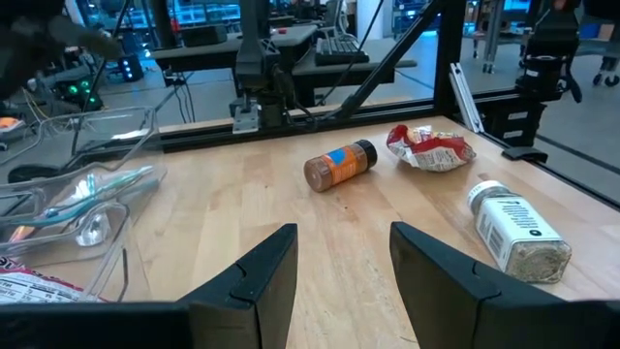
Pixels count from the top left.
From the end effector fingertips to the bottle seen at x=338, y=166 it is 31.2 centimeters.
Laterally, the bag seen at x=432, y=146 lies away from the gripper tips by 14.0 centimeters to the right.
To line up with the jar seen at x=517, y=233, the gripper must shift right.
